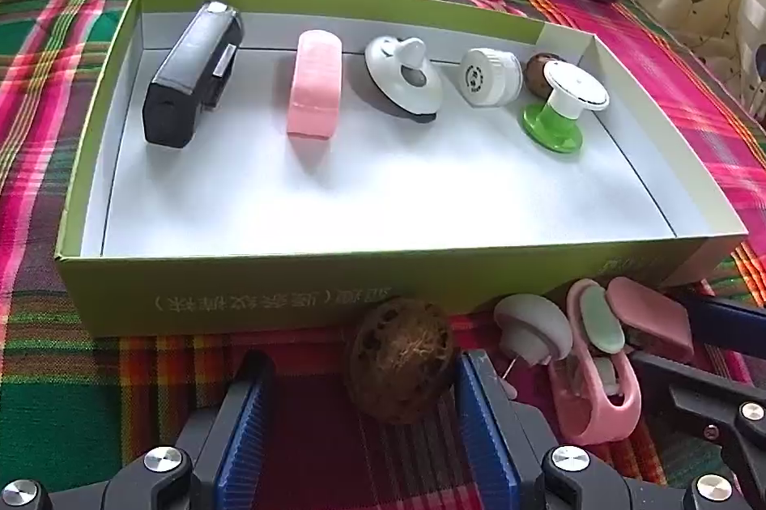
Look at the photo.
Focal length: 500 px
Tell me whether the green box at pixel column 282, row 290 has to head closer to the camera or farther from the camera to reach the green-and-white spool.

Farther

To move the green box at pixel column 282, row 290 onto the spot where the white knob at pixel column 406, row 74 is, which way and how far in camera left/right, up/down and forward/back?

0.037 m to the right, 0.080 m up, 0.084 m forward

In camera-relative terms, what left/right, up/down and forward/back movement carries the pink case at pixel column 313, row 83 to the position of the white knob at pixel column 406, row 74?

0.036 m to the right, 0.013 m up, 0.028 m forward

right or left: where does the white knob have to go to get to the green-and-white spool?

Right

To get to the small white cap at pixel column 489, row 77, which way along the depth axis does the pink-and-green clip move, closer to the camera or farther from it?

Farther

